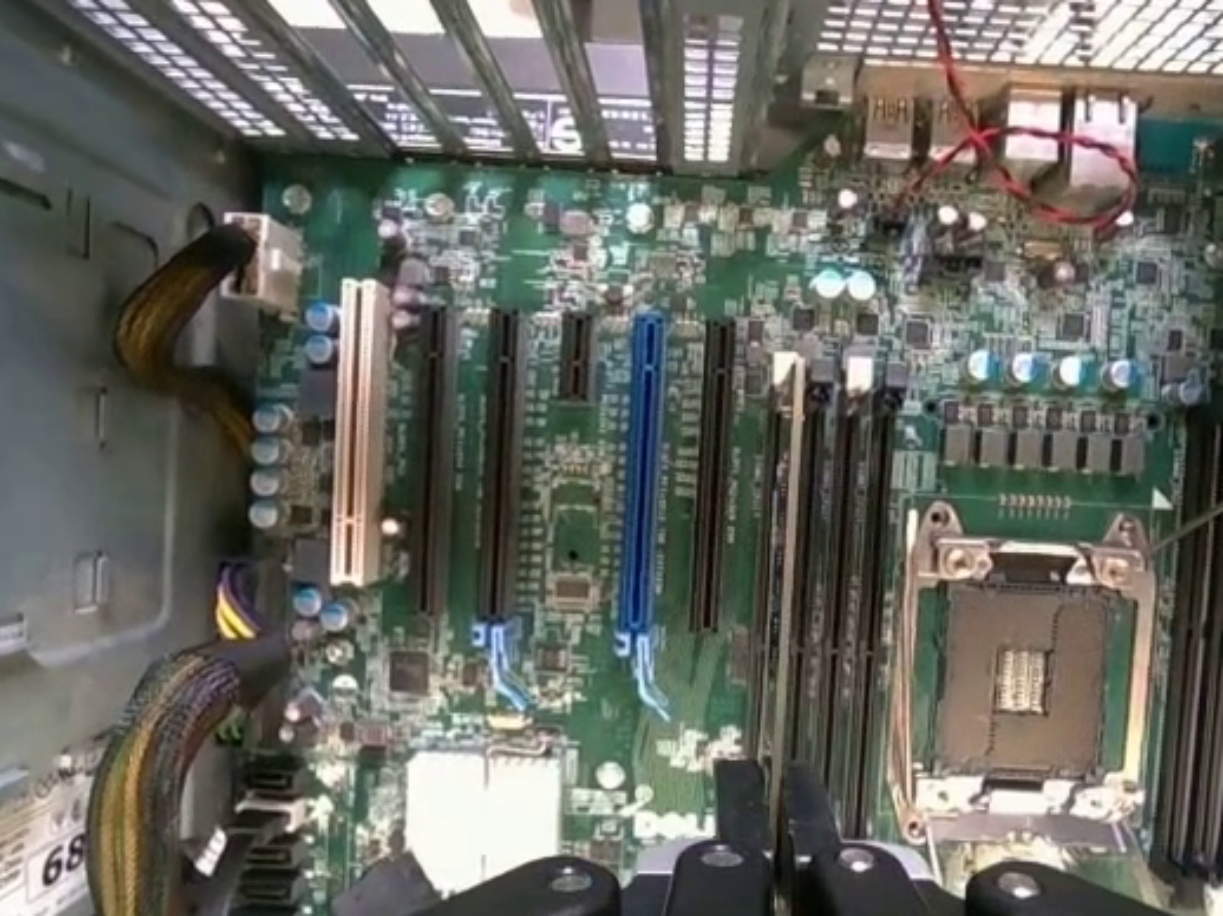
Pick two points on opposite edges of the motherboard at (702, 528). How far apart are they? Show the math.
Physical size ≈ 27.4 cm
Endpoints: (259, 549), (1181, 506)
Apparent size = √((1181 − 259)² + (549 − 506)²) = 923 px
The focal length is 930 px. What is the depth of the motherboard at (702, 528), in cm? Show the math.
Depth = focal length × physical size / apparent size = 930 × 27.4 / 923 = 27.6 cm
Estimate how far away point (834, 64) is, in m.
0.24
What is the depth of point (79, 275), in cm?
20.4
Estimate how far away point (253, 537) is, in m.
0.27
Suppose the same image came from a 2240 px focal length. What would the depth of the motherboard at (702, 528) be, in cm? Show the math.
Depth = focal length × physical size / apparent size = 2240 × 27.4 / 923 = 66.5 cm
